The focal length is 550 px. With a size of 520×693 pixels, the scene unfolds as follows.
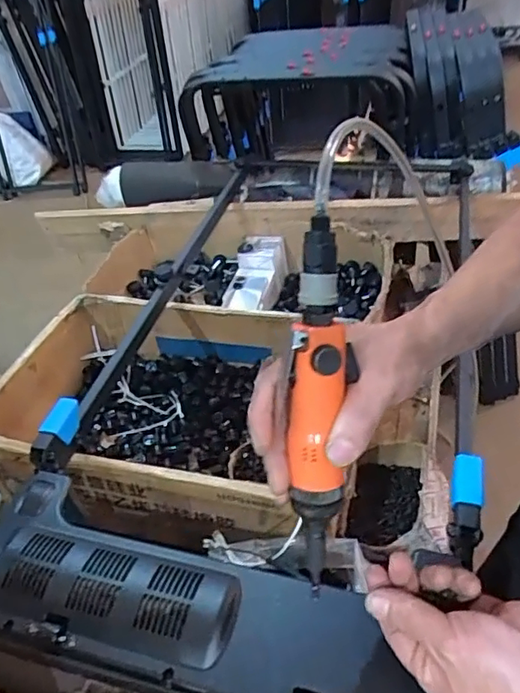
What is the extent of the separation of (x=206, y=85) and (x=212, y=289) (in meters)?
0.453

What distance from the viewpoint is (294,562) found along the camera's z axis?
0.658 metres

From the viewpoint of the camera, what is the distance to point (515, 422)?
5.568 ft

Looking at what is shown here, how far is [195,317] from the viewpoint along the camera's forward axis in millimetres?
964

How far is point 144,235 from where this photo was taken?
4.274ft

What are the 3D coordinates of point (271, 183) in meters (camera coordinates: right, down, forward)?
(0.027, -0.376, 1.273)

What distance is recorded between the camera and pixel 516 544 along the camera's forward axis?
2.346 feet

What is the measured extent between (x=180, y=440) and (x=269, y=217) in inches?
21.56

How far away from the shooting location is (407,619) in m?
0.407

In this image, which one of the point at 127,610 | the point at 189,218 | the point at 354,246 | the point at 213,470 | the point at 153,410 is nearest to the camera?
the point at 127,610

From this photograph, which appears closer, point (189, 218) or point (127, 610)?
point (127, 610)

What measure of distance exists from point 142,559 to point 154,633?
7.3cm

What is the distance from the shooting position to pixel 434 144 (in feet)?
4.051

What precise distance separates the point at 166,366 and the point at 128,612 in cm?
56.6

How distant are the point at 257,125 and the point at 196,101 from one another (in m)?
0.500

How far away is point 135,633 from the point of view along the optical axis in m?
0.491

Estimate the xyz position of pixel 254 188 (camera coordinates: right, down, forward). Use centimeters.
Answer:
(-1.3, -36.8, 128.1)

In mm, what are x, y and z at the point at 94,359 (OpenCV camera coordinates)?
(-314, 24, 1054)

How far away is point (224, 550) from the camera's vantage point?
2.070 feet

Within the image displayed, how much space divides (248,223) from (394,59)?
47.4 cm

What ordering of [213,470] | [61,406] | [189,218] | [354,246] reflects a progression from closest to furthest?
[61,406]
[213,470]
[354,246]
[189,218]

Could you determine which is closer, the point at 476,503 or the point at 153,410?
the point at 476,503

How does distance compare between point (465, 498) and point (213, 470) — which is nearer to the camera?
point (465, 498)
